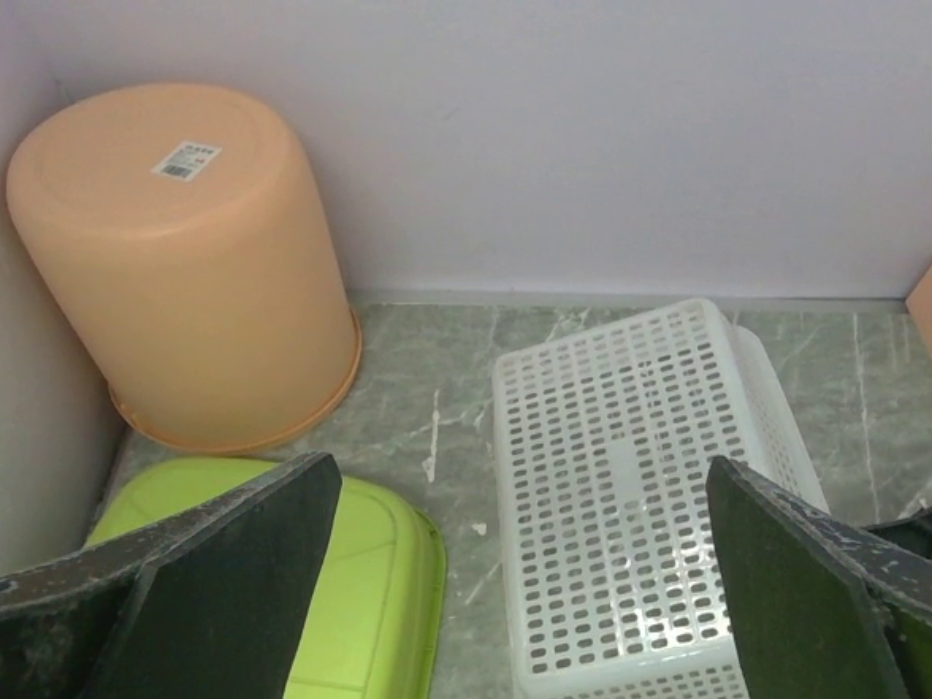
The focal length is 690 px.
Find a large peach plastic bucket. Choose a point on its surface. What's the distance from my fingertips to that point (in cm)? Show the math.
Where the fingertips would meet: at (520, 465), depth ~ 14.9 cm
Large peach plastic bucket: at (165, 202), depth ~ 47.1 cm
Ahead = object depth - fingertip depth = 47.1 - 14.9 = 32.2 cm
Right of the fingertips ~ -25.9 cm
Down from the fingertips ~ -14.4 cm
Distance = sqrt(ahead**2 + right**2 + down**2) = sqrt(32.2**2 + (-25.9)**2 + (-14.4)**2) = 43.8 cm
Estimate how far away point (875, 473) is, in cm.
69.1
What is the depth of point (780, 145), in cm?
65.9
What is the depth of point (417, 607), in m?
0.524
